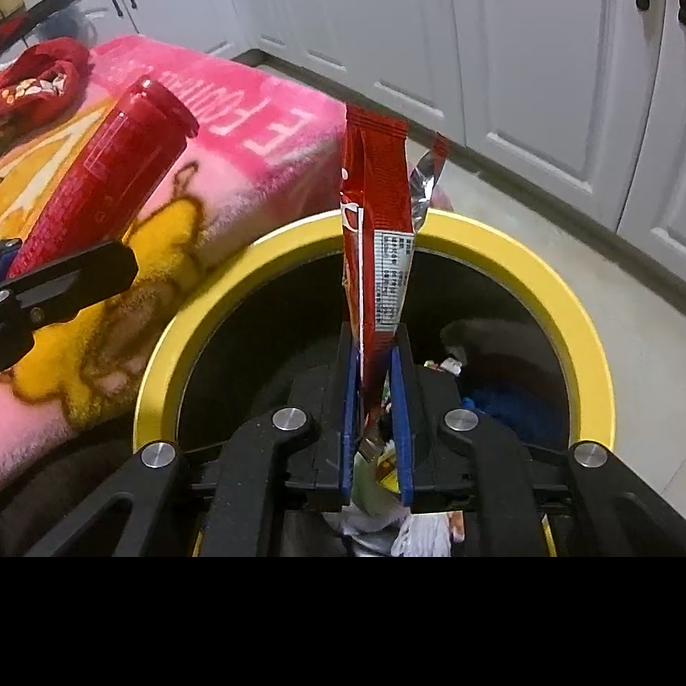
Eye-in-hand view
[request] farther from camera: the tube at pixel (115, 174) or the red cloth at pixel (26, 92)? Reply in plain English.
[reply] I'd go with the red cloth.
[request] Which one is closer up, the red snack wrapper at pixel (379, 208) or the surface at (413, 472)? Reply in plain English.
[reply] That would be the surface at (413, 472).
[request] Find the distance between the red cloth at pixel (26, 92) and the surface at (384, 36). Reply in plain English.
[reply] My estimate is 777 millimetres.
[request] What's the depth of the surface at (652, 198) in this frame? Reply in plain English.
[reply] Somewhere near 541 millimetres.
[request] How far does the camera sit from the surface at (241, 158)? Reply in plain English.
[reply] It's 283 millimetres away.
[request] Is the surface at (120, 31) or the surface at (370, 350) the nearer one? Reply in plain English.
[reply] The surface at (370, 350) is closest.
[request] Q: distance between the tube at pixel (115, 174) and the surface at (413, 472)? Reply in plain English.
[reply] Somewhere around 122 millimetres.
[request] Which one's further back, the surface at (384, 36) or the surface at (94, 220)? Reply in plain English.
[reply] Probably the surface at (384, 36).
